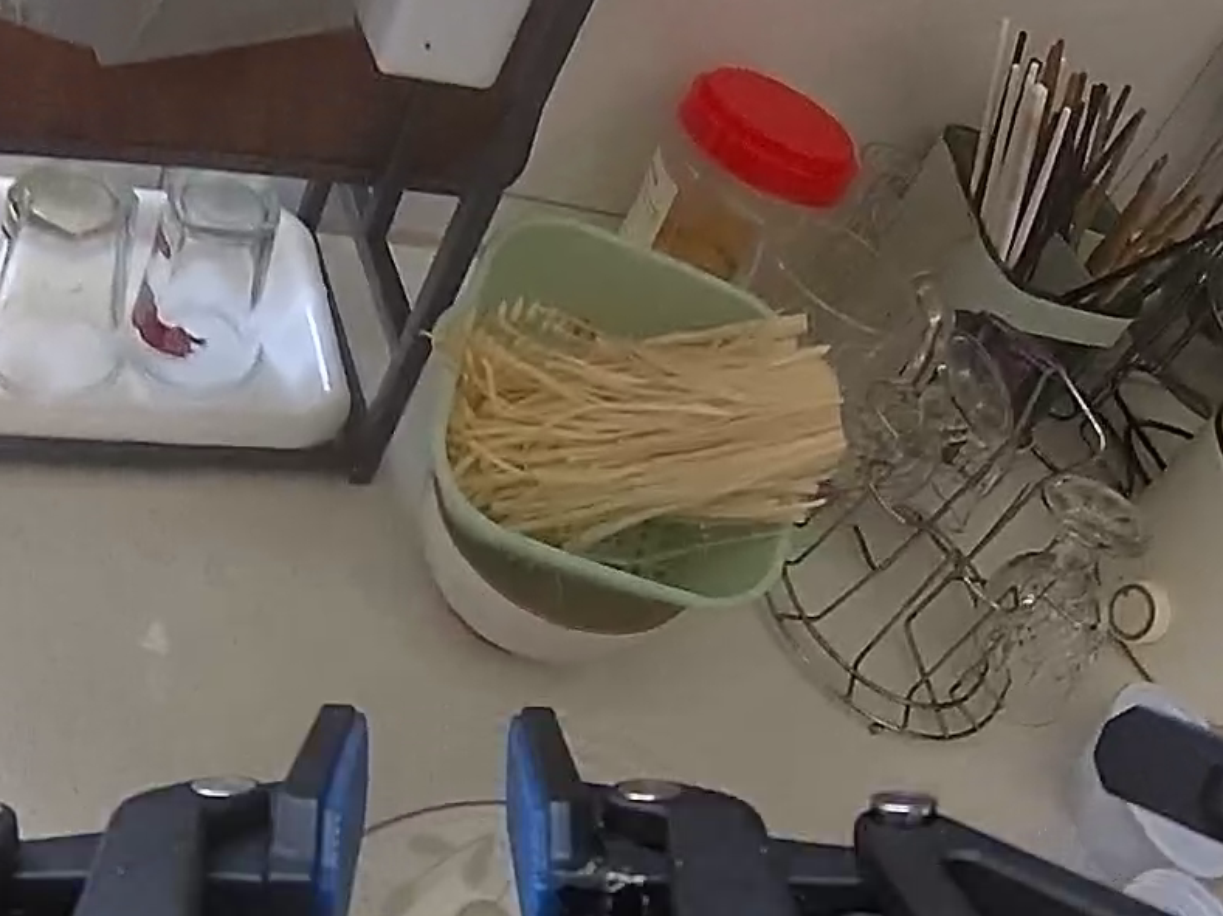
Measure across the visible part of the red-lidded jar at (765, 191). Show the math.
Real span ≈ 8.2 cm
Edge pixels: (668, 142), (819, 218)
Span in pixels = √((819 − 668)² + (218 − 142)²) = 169 px
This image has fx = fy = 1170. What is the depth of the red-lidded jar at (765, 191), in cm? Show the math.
Depth = focal length × real span / span in pixels = 1170 × 8.2 / 169 = 56.8 cm
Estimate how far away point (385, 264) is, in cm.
49.6
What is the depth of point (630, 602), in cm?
41.8
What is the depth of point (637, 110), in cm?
58.4
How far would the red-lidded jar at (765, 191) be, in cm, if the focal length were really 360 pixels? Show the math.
Depth = focal length × real span / span in pixels = 360 × 8.2 / 169 = 17.5 cm
